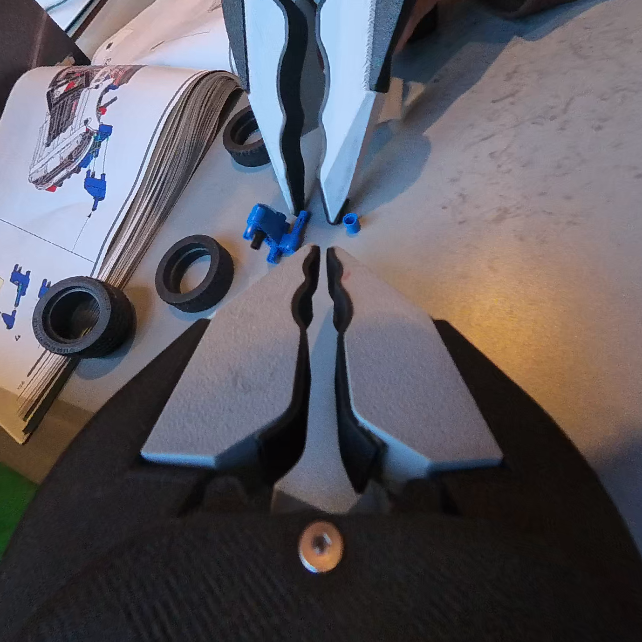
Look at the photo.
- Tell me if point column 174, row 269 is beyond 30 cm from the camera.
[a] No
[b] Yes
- [a] No
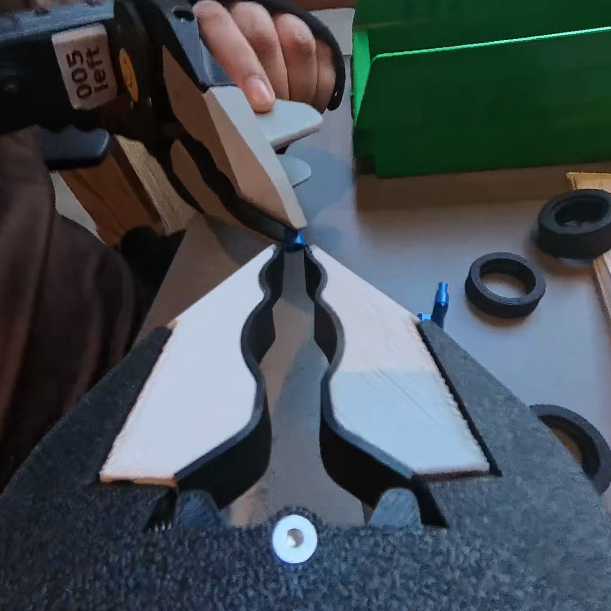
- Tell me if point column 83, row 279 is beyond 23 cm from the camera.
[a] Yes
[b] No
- [a] Yes
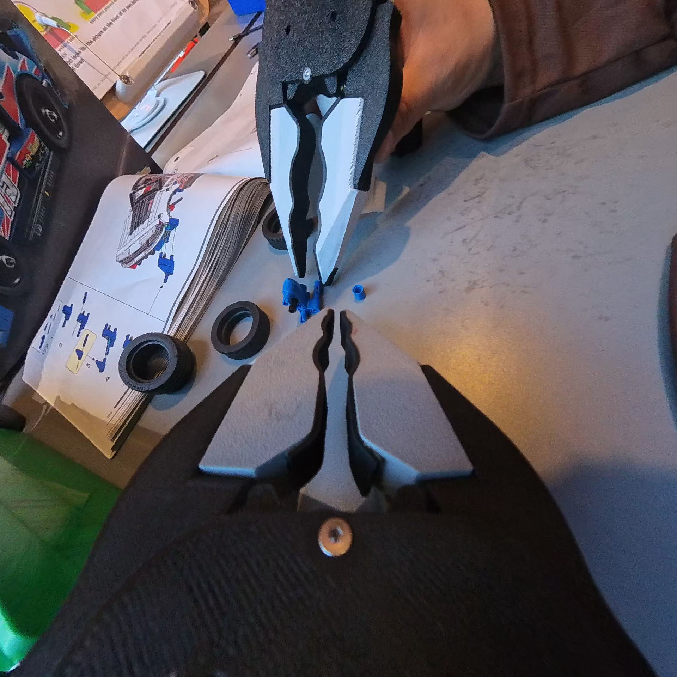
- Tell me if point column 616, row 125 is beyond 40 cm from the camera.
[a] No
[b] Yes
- [a] No
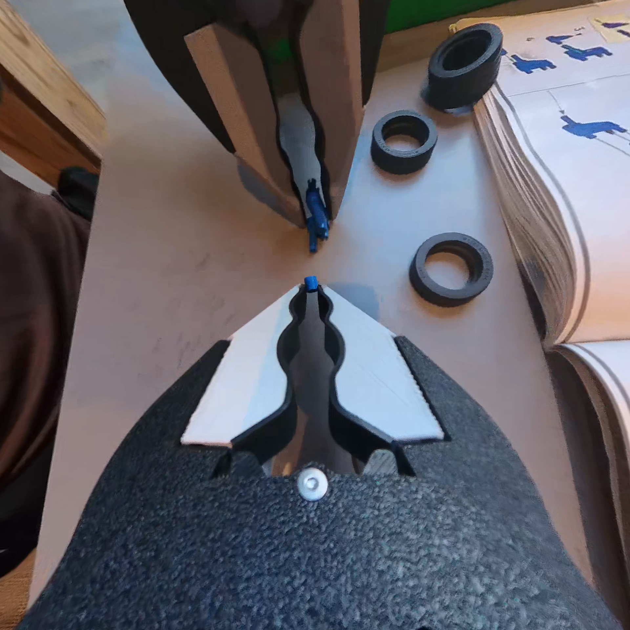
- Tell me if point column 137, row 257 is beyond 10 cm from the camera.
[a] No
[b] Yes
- [b] Yes
